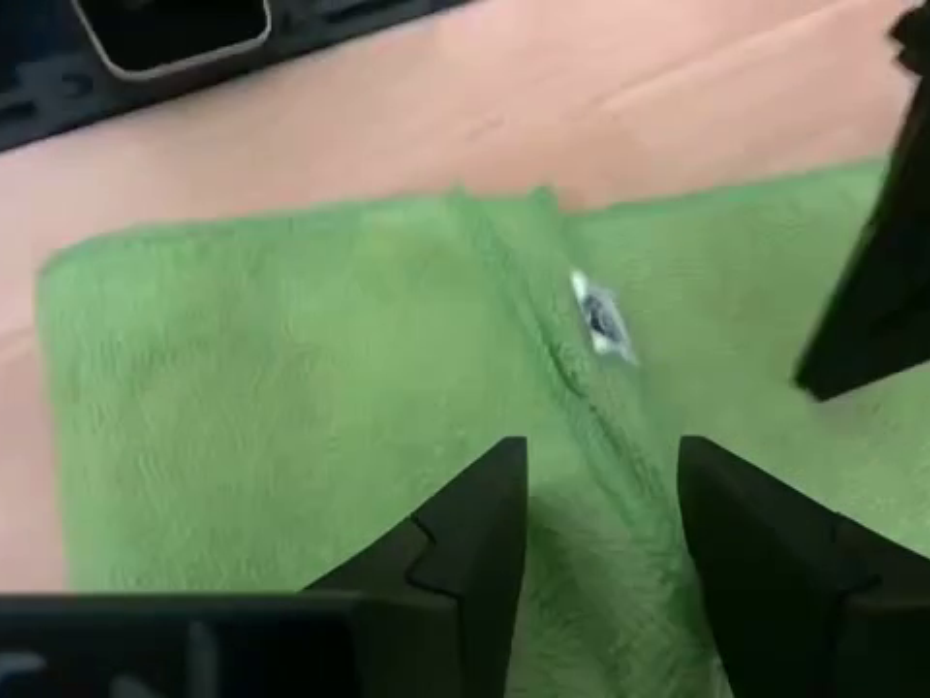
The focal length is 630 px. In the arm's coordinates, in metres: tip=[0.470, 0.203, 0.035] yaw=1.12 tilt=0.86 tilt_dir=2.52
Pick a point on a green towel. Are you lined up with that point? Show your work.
Green towel: at (297, 355)
Where the gripper would land, going straight down: (576, 501)
Offset right in the picture: about -0.063 m
Offset up in the picture: about 0.031 m
Picture right, in the arm's axes = (cos(yaw), sin(yaw)) = (cos(1.12), sin(1.12)) = (0.436, 0.900)
Picture up, in the arm's axes = (-sin(yaw), cos(yaw)) = (-0.900, 0.436)
Move = offset right * picture right + offset up * picture up = -0.063 * (0.436, 0.900) + 0.031 * (-0.900, 0.436) = (-0.055, -0.043) m
New position = tip + move = (0.470, 0.203) + (-0.055, -0.043) = (0.415, 0.160) m
Distance to move = sqrt((-0.055)^2 + (-0.043)^2) = 0.070 m
Lined up (within 0.02 m)? 0.070 >= 0.02, so no
